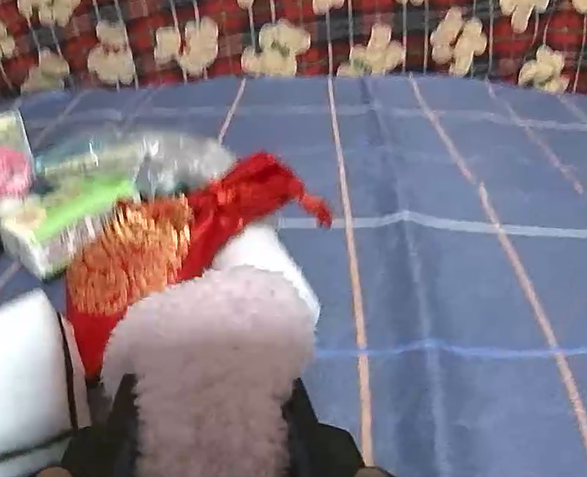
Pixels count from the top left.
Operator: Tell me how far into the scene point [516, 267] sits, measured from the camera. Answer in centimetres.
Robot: 22.7
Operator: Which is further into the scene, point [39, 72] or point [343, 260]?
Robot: point [39, 72]
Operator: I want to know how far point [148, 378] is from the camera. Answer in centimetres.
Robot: 10.2
